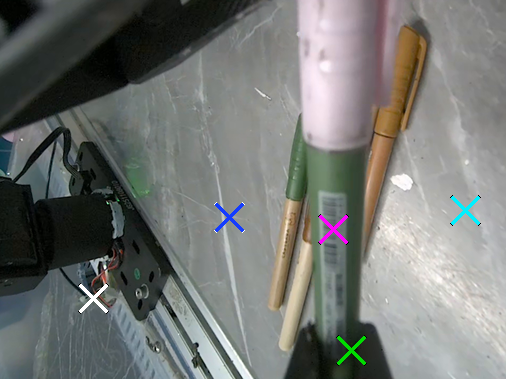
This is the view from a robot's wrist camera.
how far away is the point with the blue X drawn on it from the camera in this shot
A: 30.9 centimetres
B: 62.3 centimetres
A

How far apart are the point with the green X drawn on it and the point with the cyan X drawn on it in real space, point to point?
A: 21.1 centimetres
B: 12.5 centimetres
B

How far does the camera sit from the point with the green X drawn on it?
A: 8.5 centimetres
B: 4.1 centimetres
A

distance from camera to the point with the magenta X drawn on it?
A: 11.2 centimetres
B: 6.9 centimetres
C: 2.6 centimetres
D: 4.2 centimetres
B

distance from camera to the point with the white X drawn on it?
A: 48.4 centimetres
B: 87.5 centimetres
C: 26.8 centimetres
A

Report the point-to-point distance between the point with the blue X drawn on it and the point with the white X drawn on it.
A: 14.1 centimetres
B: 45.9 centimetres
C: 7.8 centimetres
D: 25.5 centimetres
D

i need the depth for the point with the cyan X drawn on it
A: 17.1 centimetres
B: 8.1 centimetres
A

